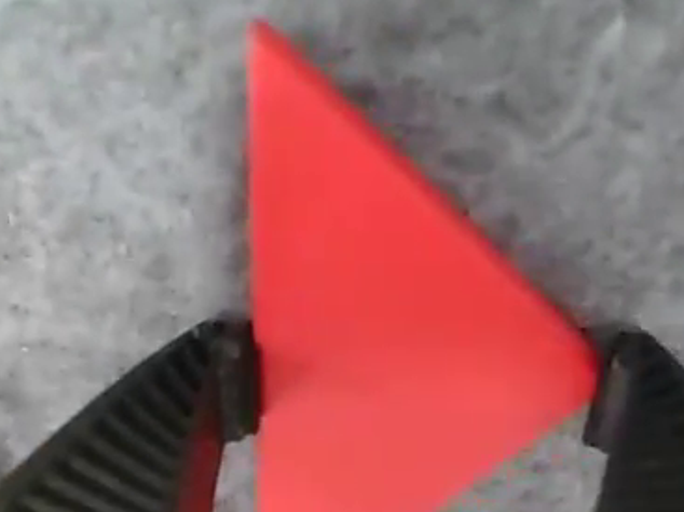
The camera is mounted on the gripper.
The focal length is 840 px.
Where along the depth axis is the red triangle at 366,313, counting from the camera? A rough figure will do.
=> 0.11 m.
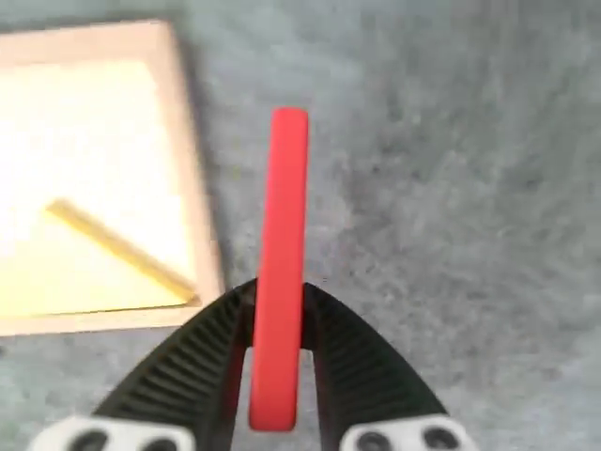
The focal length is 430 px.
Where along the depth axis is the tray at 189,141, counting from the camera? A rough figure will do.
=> 0.16 m.
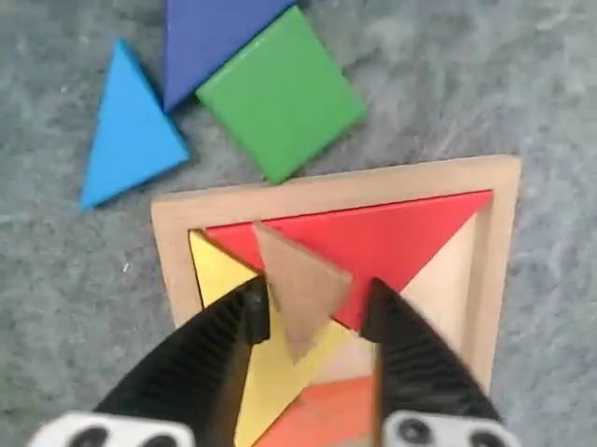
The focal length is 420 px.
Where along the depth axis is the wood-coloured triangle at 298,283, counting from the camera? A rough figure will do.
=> 0.14 m.
